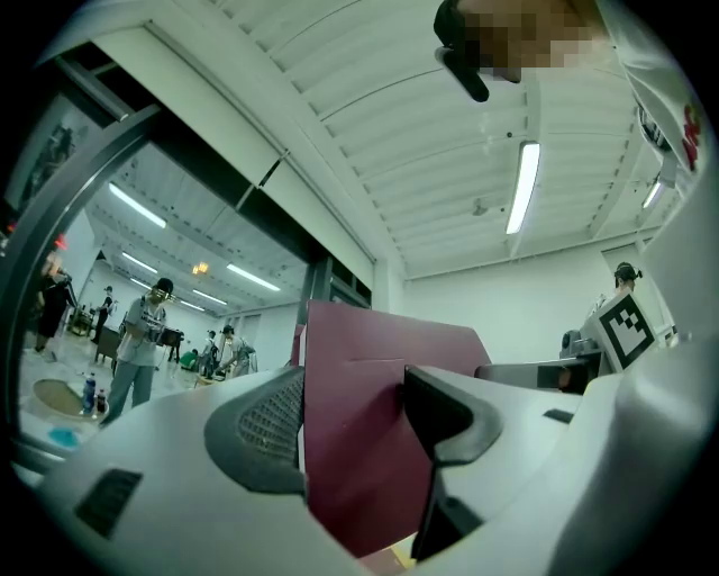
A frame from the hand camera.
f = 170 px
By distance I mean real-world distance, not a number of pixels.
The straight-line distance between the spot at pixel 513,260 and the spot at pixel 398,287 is 227 centimetres.
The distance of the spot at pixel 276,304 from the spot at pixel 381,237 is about 433 centimetres.
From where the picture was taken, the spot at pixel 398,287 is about 271 centimetres away.
